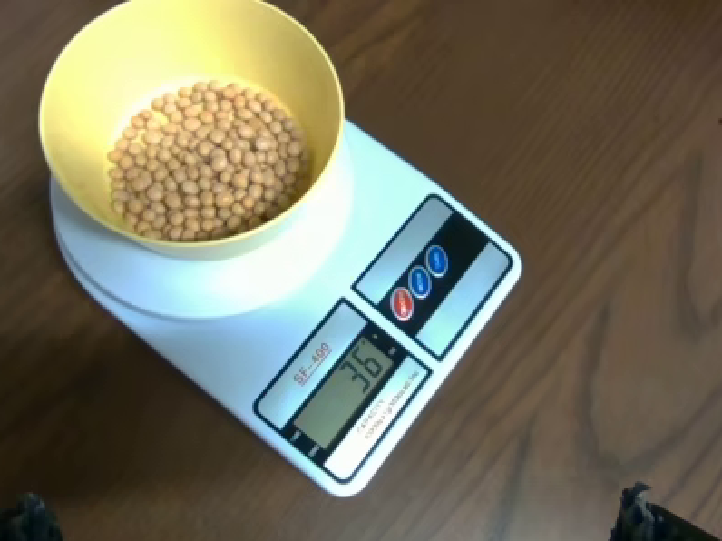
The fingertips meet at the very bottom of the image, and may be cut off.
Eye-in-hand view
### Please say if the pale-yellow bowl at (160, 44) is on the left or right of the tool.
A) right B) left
B

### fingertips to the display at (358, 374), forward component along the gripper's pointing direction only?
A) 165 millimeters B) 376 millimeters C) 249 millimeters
A

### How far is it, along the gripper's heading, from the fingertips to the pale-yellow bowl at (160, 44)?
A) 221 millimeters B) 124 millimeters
A

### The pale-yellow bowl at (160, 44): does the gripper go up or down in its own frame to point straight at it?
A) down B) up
B

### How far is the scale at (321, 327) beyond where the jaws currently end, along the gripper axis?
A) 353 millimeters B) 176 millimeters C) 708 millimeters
B

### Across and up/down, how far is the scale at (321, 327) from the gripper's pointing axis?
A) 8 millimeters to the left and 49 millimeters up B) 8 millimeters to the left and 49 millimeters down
B

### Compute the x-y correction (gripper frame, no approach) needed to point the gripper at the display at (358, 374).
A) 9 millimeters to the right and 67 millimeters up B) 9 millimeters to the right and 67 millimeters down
B

